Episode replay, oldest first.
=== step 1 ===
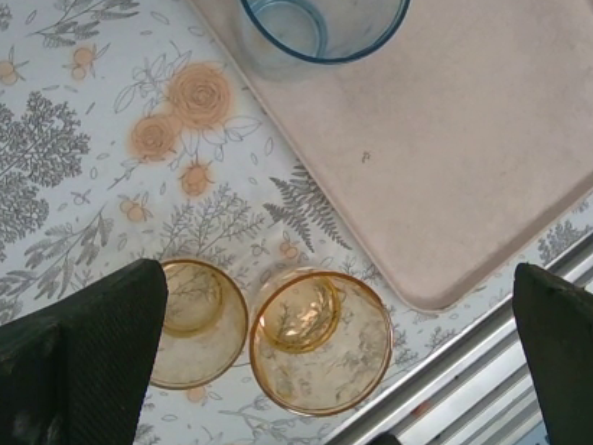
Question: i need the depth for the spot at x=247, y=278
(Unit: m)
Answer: 0.402 m

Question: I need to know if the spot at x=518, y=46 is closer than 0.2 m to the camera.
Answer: nope

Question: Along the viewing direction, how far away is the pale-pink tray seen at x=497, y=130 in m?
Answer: 0.422 m

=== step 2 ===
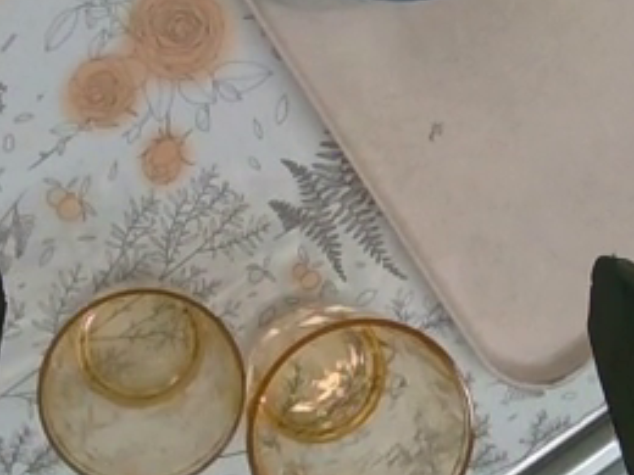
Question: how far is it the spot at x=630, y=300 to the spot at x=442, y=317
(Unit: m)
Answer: 0.314 m

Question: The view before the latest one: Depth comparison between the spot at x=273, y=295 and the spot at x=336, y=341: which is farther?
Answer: the spot at x=336, y=341

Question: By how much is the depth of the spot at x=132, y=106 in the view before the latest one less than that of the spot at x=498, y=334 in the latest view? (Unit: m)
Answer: 0.069 m

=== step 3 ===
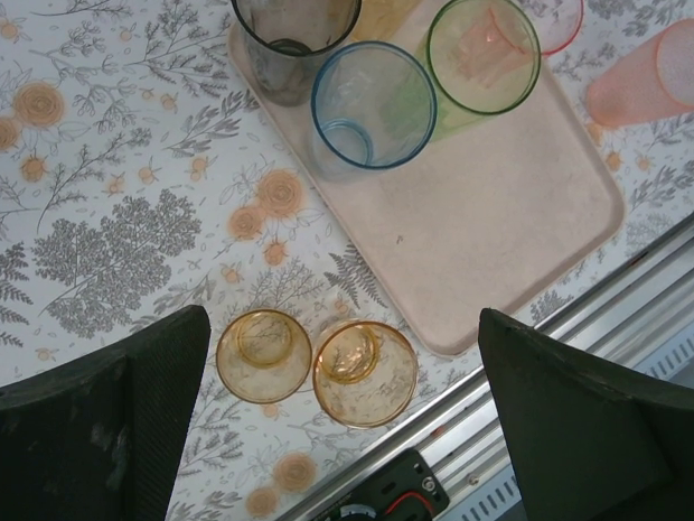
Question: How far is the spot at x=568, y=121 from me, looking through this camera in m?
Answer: 0.461 m

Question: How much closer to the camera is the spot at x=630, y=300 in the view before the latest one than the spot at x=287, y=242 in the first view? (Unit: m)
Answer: 0.273 m

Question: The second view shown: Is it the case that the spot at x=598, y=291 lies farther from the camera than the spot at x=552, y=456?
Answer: nope

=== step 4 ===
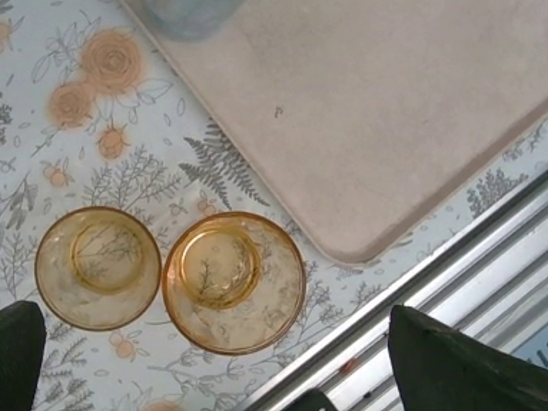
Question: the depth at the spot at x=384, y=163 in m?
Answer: 0.431 m

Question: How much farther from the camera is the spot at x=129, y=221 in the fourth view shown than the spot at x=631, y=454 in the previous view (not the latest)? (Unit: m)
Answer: 0.262 m

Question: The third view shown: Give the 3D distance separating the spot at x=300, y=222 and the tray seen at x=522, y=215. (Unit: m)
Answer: 0.228 m

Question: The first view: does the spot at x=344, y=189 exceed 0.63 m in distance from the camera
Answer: nope

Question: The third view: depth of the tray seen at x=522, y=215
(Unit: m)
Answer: 0.454 m

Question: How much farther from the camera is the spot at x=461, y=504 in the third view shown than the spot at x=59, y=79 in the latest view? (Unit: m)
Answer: 0.068 m

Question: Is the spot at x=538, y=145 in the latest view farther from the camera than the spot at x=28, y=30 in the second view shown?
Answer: yep

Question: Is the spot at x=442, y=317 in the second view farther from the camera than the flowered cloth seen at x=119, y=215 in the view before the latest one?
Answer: yep

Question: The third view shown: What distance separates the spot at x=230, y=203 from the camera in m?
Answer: 0.404 m

